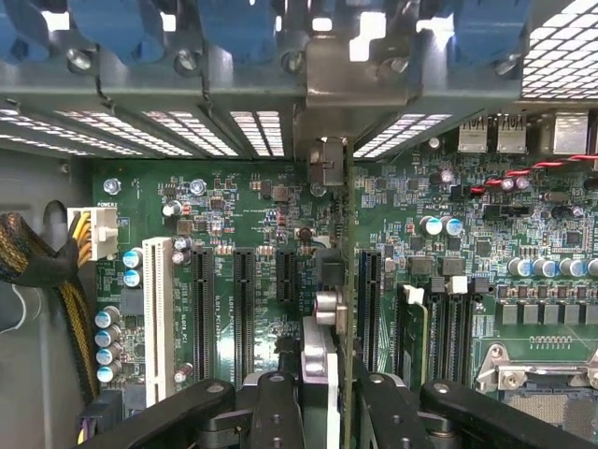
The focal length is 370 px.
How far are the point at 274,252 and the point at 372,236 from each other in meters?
0.049

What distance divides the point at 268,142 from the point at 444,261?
10.5 cm

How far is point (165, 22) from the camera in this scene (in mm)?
66

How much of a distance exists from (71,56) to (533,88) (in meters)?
0.143

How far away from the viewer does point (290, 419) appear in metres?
0.082

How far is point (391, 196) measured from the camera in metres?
0.181

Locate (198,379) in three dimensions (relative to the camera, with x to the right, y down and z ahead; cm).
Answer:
(-4.9, 7.5, 18.2)

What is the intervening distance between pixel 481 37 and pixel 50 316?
0.185 m

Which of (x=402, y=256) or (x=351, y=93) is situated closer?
(x=351, y=93)

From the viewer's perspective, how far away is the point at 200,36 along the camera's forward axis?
2.68 inches

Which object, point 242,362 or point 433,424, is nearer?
point 433,424

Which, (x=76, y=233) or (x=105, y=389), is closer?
(x=76, y=233)

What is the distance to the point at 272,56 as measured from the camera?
0.068 m

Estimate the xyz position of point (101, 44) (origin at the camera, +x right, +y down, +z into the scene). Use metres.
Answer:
(-0.033, -0.031, 0.062)

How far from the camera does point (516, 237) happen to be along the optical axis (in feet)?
0.600

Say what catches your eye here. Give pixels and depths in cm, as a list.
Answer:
- gpu (346, 281): 11.6 cm
- CPU socket (548, 383): 18.6 cm

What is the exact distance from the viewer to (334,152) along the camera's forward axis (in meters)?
0.113

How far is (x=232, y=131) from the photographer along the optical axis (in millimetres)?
109
